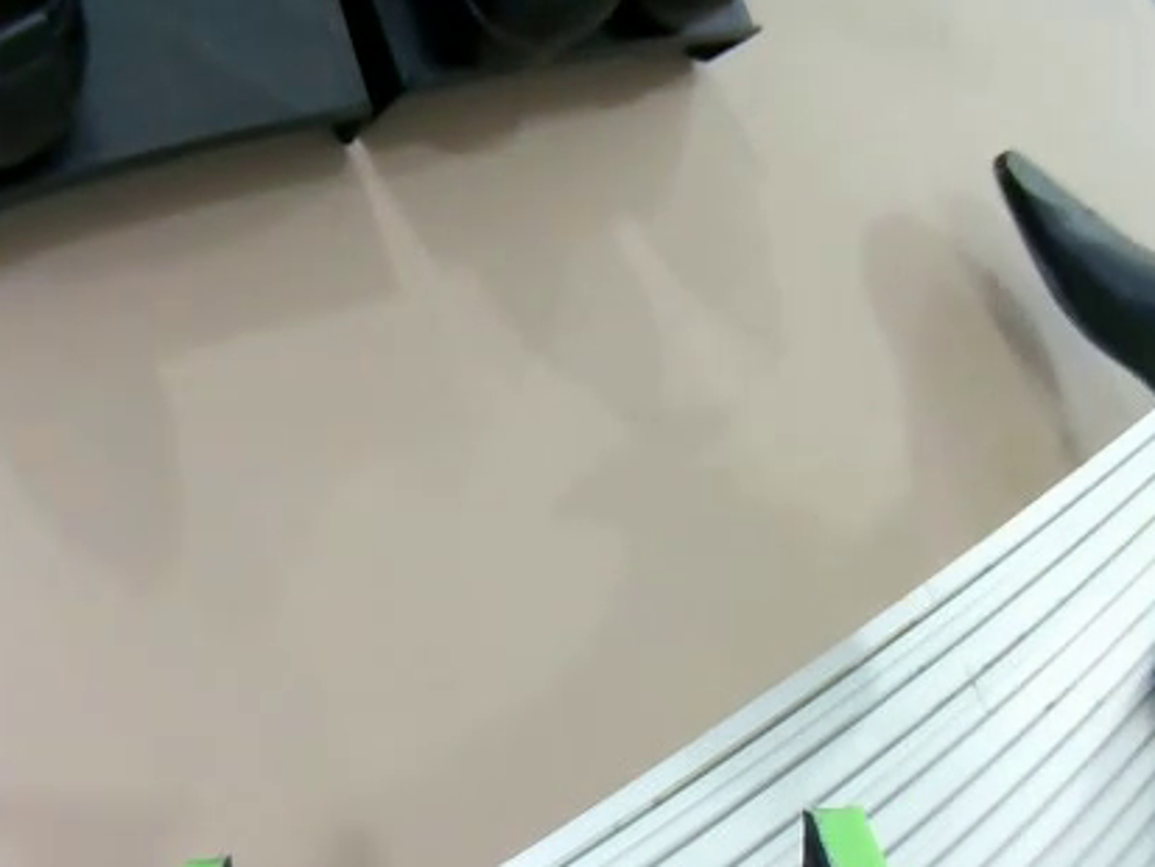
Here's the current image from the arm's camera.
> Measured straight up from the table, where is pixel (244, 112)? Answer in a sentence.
Its height is 6.5cm.
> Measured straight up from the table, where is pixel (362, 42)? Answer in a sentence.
It's 5.7cm up.
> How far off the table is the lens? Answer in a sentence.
It's 42.2cm up.
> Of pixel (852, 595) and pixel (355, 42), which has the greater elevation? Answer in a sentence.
Pixel (355, 42) is higher.
